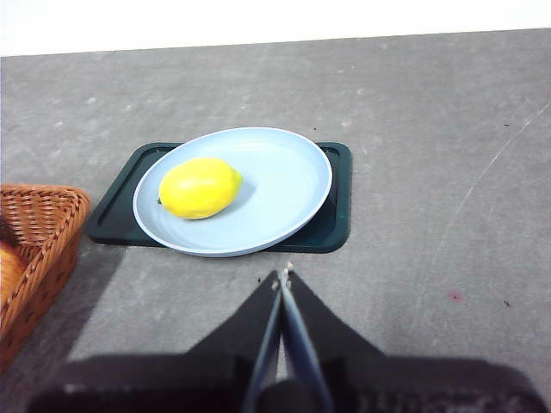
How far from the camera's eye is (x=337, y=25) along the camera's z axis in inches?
27.13

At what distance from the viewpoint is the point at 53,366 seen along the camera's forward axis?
30.3 cm

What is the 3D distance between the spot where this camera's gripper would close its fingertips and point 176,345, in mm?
215

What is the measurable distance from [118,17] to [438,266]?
0.726 meters

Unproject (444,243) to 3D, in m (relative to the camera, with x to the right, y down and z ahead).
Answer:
(0.144, 0.034, 0.346)

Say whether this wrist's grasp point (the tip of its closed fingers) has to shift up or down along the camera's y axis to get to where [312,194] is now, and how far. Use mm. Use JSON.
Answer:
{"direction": "up", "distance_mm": 40}

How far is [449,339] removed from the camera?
283mm

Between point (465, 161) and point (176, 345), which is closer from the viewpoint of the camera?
point (176, 345)

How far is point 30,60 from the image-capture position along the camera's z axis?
80.7 cm

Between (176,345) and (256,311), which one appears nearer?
(256,311)

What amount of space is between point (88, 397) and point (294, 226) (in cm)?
28.6

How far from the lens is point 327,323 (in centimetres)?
9.2

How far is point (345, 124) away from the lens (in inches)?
19.77

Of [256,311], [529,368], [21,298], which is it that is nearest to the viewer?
[256,311]

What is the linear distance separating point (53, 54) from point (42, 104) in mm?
236

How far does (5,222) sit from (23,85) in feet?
1.486

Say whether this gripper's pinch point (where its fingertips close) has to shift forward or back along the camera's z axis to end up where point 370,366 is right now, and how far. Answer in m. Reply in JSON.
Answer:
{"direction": "back", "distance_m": 0.067}

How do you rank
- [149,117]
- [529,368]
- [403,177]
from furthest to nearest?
[149,117]
[403,177]
[529,368]

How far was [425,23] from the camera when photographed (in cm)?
66.5

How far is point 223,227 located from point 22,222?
0.648 feet

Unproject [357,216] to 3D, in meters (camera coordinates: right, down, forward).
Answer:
(0.074, 0.011, 0.382)

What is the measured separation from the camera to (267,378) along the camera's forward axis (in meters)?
0.097

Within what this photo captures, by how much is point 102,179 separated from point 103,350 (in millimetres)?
235

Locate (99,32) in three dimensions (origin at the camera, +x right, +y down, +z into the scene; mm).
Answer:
(-359, -340, 765)

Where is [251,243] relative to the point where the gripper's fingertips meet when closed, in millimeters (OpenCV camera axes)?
(-29, 6, 231)

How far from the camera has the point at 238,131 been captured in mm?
463

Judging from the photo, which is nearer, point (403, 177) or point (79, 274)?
point (79, 274)
